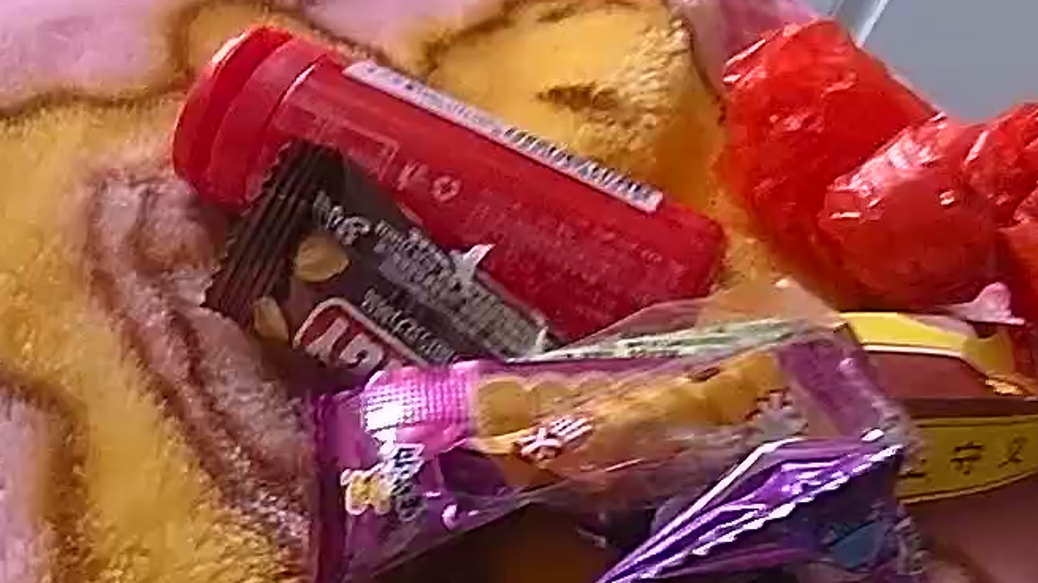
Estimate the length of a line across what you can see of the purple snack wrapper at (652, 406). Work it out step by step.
Real size: about 8.0 cm
Edge pixels: (312, 498), (860, 351)
Size in pixels = sqrt((860 - 312)^2 + (498 - 351)^2) = 567 px
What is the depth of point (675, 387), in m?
0.126
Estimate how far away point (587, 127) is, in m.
0.200
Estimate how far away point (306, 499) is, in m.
0.131
